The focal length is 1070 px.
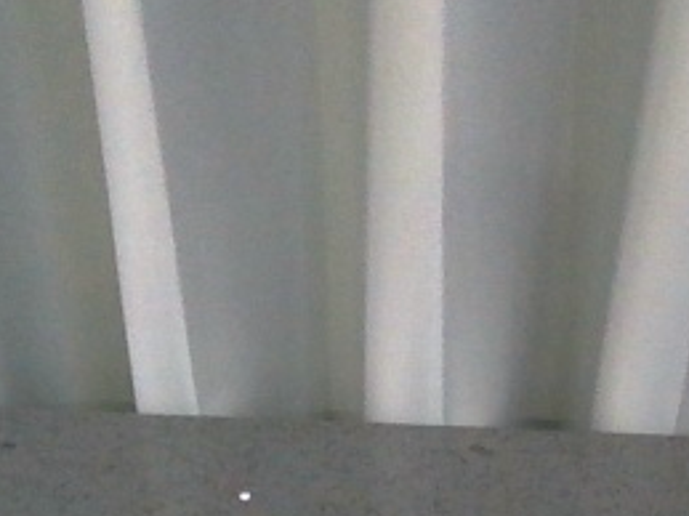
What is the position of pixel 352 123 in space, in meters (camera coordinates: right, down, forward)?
(0.006, -0.072, 0.608)

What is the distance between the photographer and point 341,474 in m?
0.609

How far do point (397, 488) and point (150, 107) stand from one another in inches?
9.60

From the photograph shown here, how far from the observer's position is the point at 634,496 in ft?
1.927

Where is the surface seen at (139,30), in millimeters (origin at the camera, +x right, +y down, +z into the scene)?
(-99, -109, 554)

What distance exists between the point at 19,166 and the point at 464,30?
27.5 cm

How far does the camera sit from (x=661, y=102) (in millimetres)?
566

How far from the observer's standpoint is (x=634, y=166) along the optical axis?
1.936ft

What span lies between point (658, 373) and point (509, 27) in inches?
8.79

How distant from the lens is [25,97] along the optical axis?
2.085ft

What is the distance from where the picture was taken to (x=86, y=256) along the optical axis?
2.193ft

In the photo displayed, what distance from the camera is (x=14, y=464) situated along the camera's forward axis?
620mm

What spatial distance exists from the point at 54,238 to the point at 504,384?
28.9cm

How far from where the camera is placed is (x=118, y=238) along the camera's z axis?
62.8 cm

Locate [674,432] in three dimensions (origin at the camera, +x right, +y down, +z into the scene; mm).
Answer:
(207, 108, 645)

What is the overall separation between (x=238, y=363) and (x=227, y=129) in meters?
0.146

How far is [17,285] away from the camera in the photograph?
2.209ft
